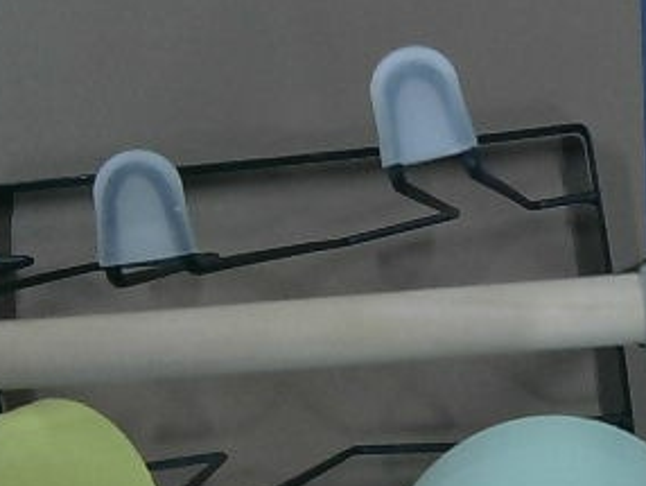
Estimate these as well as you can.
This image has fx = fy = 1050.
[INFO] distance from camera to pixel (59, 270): 0.405m.
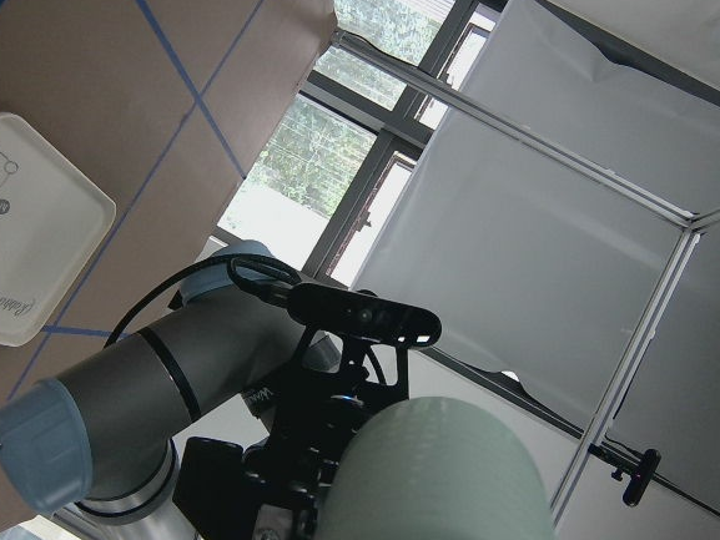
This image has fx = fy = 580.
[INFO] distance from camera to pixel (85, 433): 0.334m.
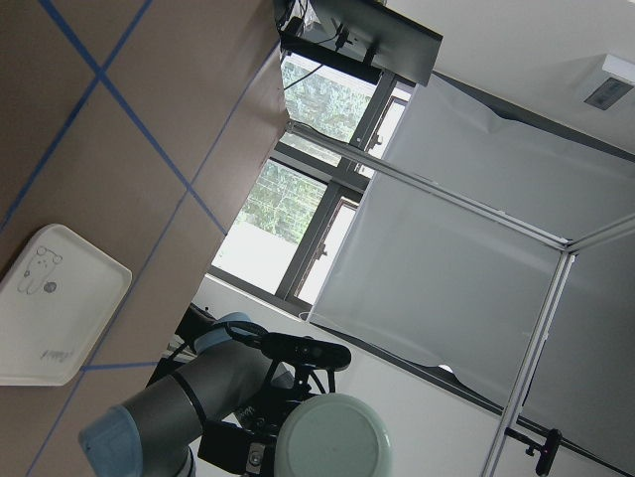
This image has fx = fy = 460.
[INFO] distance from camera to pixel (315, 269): 2.809m.
